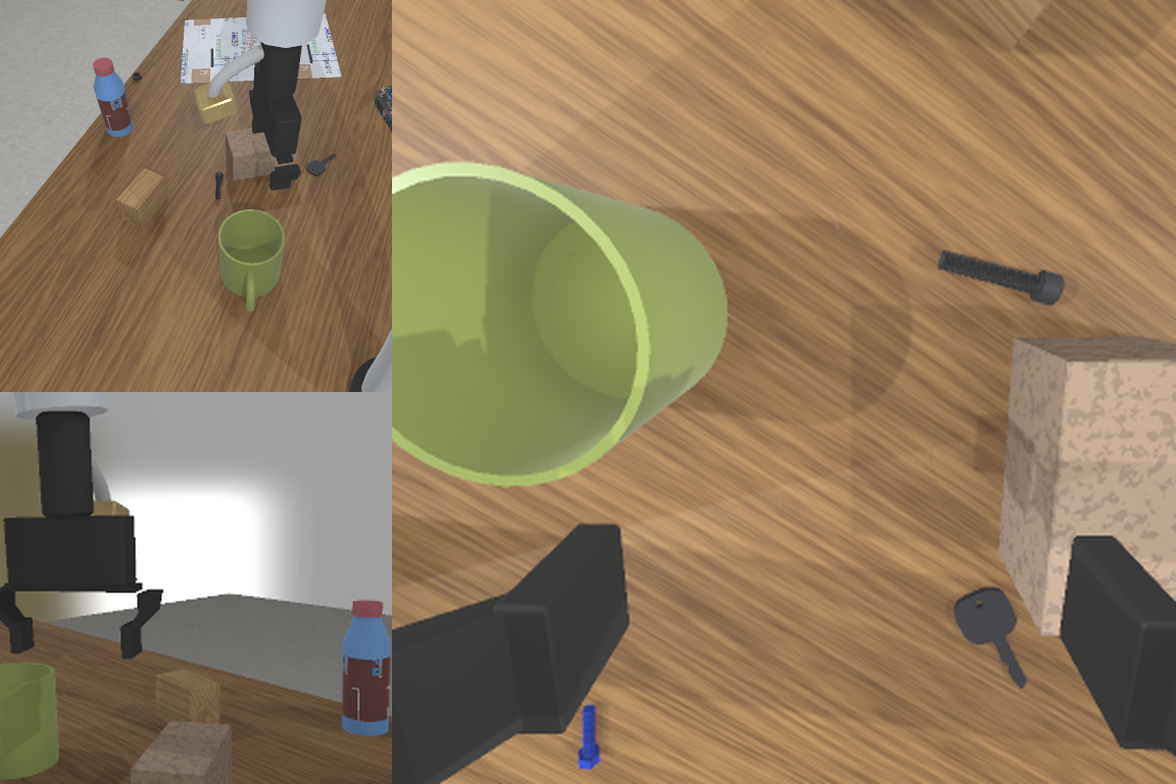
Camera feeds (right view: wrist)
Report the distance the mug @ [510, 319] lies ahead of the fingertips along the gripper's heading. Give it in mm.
Roughly 101 millimetres.

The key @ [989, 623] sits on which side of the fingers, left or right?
Right.

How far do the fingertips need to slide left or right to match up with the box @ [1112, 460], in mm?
85 millimetres to the right.

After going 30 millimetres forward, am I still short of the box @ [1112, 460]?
Yes.

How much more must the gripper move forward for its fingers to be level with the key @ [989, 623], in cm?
Roughly 11.5 centimetres.

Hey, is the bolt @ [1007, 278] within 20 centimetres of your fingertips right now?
Yes.

